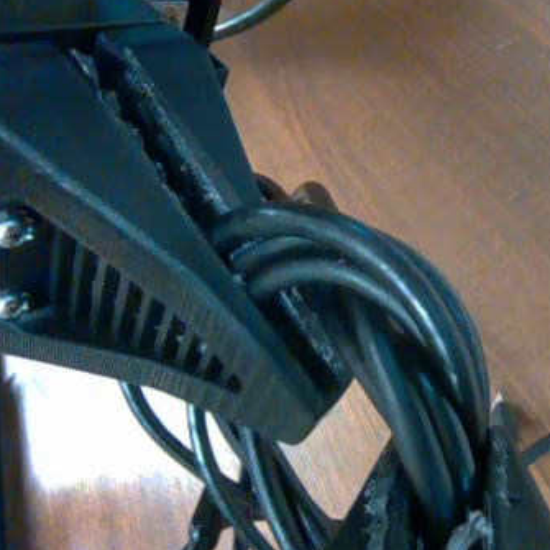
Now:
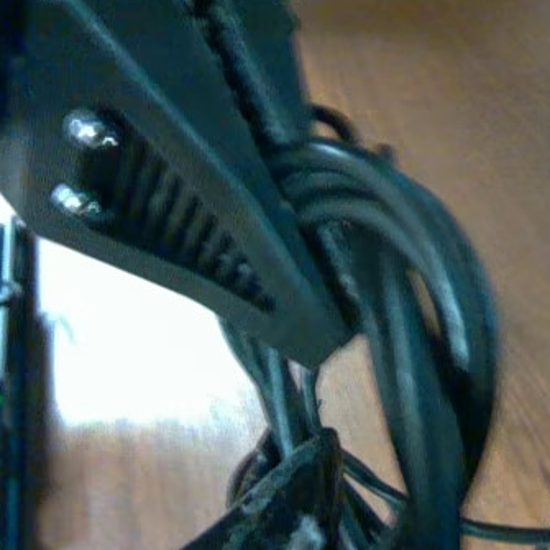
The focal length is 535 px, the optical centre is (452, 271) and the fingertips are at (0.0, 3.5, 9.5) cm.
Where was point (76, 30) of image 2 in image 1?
out of view
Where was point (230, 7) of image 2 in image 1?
[142, 72]
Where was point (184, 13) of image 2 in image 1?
[88, 89]
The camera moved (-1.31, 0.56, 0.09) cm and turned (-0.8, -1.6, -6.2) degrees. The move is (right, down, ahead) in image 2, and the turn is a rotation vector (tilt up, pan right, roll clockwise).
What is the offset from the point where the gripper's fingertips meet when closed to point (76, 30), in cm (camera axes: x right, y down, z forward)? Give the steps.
Same point in image 1: out of view, so can't triangulate
Depth by eye ≈ 8.5 cm
Right of the camera = (x - centre x) * depth / focal length = (76 - 452) * 8.5 / 535 = -6.0 cm
Down from the camera = (y - centre y) * depth / focal length = (30 - 271) * 8.5 / 535 = -3.8 cm
From the fingertips = (right, down, depth) - fingertips = (-6.0, -3.8, 8.5) - (0.0, 3.5, 9.5) = (-6.0, -7.3, -1.0) cm
Is that point where the fingertips would close? no
